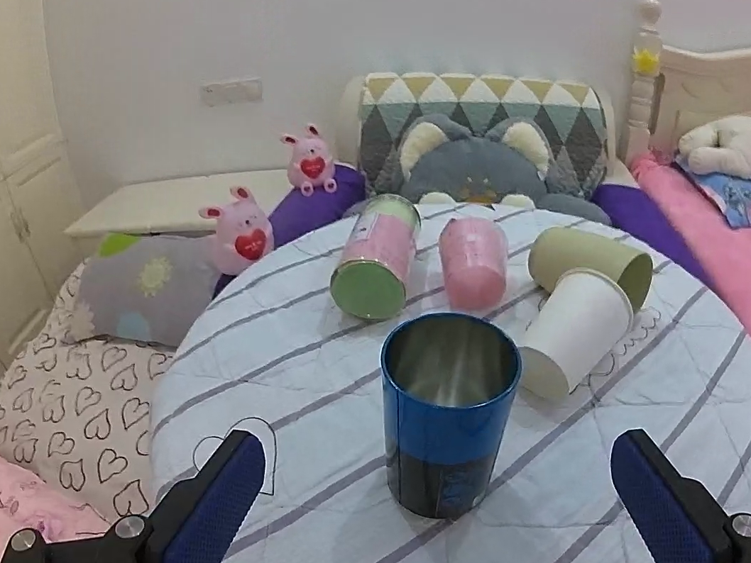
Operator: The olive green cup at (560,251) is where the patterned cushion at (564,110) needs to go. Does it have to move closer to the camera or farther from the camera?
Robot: Closer
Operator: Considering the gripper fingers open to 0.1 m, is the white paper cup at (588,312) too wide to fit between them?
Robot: No
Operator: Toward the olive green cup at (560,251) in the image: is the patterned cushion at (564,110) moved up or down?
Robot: Down
